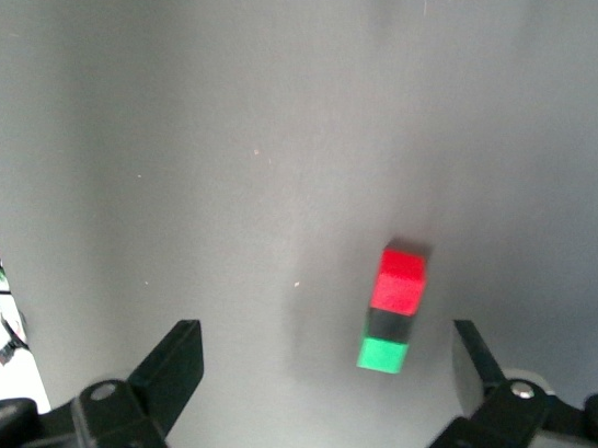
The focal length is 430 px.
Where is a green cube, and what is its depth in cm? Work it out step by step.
Pixel: (382, 355)
Opposite edges: (360, 351), (403, 359)
Size in the image = √((403 - 360)² + (359 - 351)²) = 44 px
Actual size ≈ 3.9 cm
Depth = focal length × actual size / size in the image = 430 × 3.9 / 44 = 38.1 cm
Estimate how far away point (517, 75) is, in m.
0.294
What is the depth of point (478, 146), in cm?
31.8
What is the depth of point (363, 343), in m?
0.405
